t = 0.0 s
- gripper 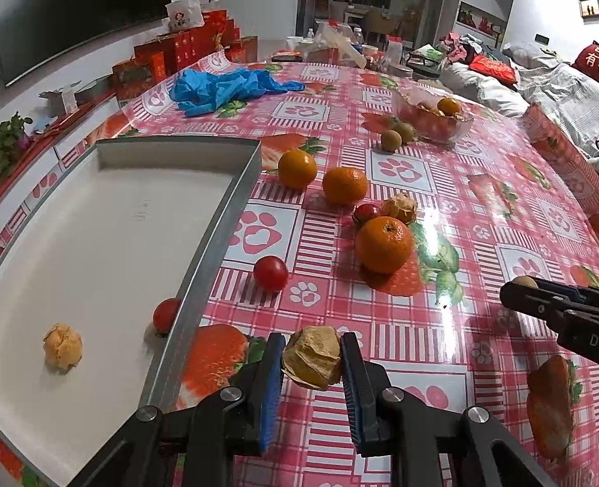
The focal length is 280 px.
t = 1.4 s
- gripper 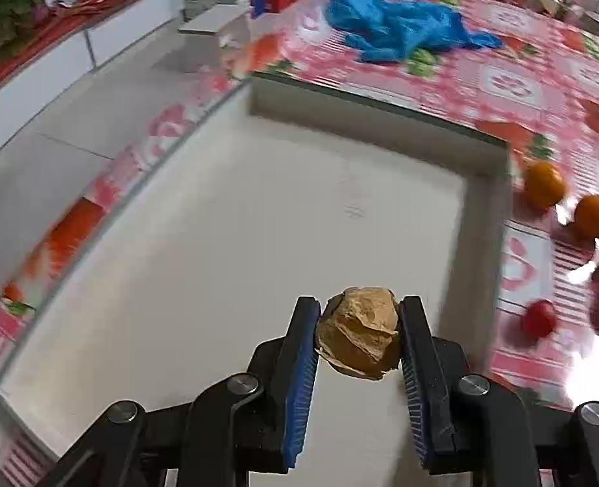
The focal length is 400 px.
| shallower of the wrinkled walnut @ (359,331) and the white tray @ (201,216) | The wrinkled walnut. |
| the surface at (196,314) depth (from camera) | 21 cm. |
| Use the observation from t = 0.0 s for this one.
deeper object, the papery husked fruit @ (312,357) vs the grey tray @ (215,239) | The grey tray. |
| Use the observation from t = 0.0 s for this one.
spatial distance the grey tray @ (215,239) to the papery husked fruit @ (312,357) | 10 cm. |
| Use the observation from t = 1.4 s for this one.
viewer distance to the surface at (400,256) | 23 cm. |
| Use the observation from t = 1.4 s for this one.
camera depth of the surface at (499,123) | 32 cm. |
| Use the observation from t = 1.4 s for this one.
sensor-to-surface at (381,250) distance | 24 cm. |
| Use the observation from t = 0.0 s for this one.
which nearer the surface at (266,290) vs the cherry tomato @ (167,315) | The cherry tomato @ (167,315). |
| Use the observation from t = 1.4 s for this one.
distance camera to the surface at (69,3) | 127 cm. |
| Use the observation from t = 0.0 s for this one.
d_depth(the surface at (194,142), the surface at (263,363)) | 15 cm. |
